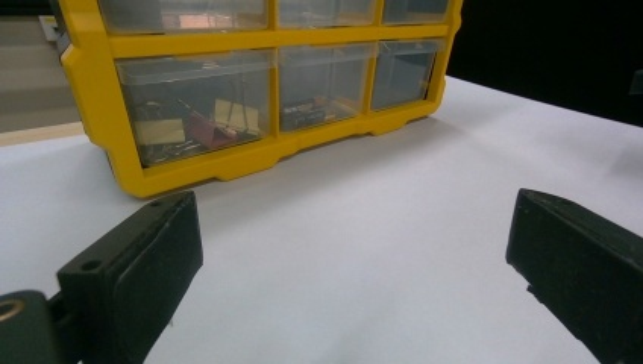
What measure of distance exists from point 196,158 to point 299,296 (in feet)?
0.481

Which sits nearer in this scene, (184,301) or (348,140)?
(184,301)

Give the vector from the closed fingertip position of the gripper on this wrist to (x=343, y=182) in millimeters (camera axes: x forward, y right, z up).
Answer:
(189, 10, 7)

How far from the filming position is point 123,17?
0.206 m

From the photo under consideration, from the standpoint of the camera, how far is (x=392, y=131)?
41.0 cm

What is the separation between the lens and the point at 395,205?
0.278 m

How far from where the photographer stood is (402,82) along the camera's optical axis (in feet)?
1.326

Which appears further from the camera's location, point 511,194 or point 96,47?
point 511,194

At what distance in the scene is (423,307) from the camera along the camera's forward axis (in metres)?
0.195

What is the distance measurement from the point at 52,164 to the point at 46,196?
53mm

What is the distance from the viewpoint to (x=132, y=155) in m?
0.233

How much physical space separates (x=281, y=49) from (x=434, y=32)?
211 mm

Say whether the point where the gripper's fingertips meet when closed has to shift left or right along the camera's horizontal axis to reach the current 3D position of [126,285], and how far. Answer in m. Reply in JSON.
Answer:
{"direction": "left", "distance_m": 0.046}

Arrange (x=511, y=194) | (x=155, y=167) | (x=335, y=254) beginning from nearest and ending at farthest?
1. (x=335, y=254)
2. (x=155, y=167)
3. (x=511, y=194)

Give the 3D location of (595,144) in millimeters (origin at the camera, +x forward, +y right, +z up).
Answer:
(422, 354, 48)

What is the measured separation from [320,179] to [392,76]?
168mm

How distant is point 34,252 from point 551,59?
2.976 feet

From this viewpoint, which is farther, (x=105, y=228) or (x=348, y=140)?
(x=348, y=140)

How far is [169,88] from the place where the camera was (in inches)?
9.42

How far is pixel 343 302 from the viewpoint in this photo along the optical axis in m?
0.193

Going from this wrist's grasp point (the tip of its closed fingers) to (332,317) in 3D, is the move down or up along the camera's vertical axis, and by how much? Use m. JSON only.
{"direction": "down", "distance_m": 0.069}

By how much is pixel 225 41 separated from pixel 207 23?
0.056ft

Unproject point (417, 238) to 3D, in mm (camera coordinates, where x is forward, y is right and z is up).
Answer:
(245, 71, -42)

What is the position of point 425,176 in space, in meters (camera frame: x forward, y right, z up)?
(0.323, 0.102, 0.005)

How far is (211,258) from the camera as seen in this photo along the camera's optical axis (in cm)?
21.4

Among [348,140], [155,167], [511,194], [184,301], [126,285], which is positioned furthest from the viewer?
[348,140]

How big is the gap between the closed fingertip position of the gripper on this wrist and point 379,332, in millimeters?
101
